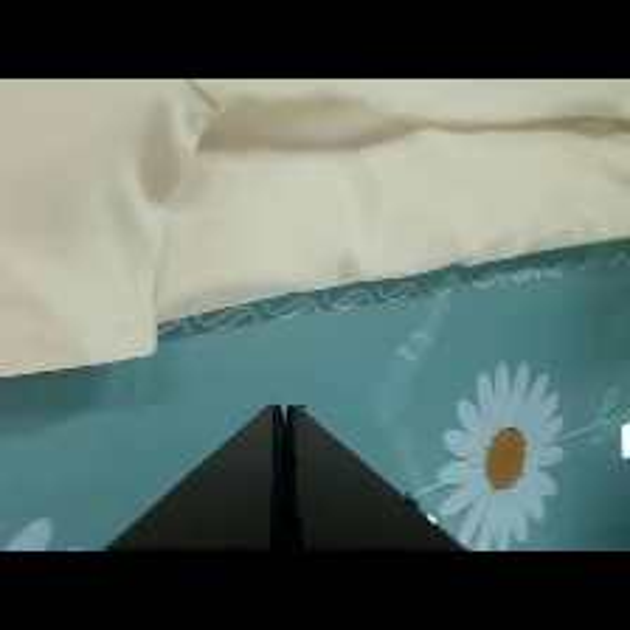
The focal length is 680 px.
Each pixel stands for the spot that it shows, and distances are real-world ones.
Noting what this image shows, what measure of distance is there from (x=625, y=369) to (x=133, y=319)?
37.9 centimetres

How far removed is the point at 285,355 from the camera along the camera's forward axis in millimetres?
320

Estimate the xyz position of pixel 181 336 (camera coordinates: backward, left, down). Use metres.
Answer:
(-0.288, 0.048, 0.004)

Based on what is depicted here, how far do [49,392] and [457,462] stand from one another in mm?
240

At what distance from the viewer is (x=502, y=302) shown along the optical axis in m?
0.410

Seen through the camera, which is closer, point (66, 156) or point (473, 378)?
point (66, 156)

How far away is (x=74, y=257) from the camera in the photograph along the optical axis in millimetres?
260

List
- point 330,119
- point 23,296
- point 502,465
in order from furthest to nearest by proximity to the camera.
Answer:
point 502,465, point 330,119, point 23,296

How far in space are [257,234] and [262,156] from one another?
0.035 metres

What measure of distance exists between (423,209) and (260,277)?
11.0cm

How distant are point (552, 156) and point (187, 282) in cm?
26.5

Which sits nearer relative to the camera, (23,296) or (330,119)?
(23,296)

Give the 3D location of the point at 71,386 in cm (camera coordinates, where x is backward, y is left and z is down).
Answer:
(-26.3, 8.6, 2.4)

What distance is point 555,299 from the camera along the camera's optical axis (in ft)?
1.444

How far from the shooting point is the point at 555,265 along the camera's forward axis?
0.438 m

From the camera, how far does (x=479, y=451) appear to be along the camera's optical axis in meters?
0.406

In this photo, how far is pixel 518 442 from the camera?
428mm

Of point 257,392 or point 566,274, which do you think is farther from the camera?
point 566,274

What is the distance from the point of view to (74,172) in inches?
10.12

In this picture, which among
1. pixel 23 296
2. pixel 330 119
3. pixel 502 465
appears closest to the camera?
pixel 23 296

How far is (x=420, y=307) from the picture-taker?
370 millimetres

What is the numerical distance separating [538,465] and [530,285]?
0.387 ft

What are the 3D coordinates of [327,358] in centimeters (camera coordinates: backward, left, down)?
(-33.5, -1.7, 1.6)
